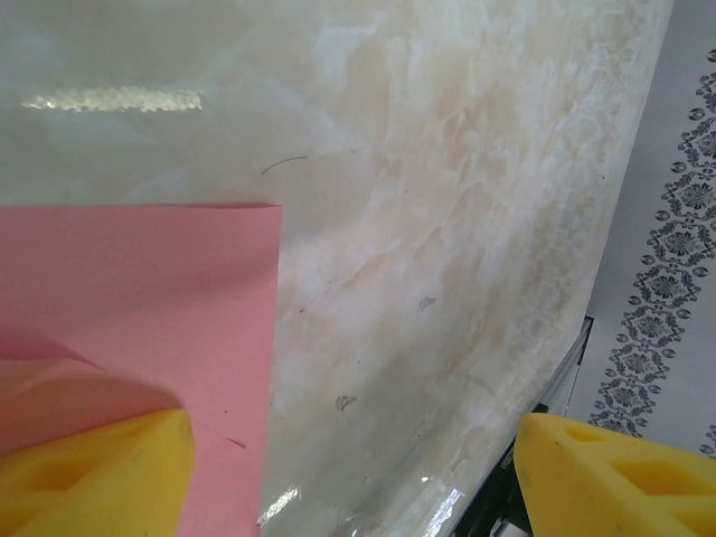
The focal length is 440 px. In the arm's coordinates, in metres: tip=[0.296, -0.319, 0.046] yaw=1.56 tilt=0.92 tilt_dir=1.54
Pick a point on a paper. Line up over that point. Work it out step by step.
Paper: pixel (134, 280)
Where the gripper would land: (254, 372)
Offset right in the image ~ -0.022 m
Offset up in the image ~ 0.036 m
Image right, in the arm's axes = (cos(yaw), sin(yaw)) = (cos(1.56), sin(1.56)) = (0.011, 1.000)
Image up, in the arm's axes = (-sin(yaw), cos(yaw)) = (-1.000, 0.011)
Move = offset right * image right + offset up * image up = -0.022 * (0.011, 1.000) + 0.036 * (-1.000, 0.011) = (-0.036, -0.022) m
Target = tip + move = (0.296, -0.319) + (-0.036, -0.022) = (0.260, -0.341) m
Length of the move = sqrt((-0.036)**2 + (-0.022)**2) = 0.042 m
Already lined up (within 0.02 m)? 0.042 >= 0.02, so no
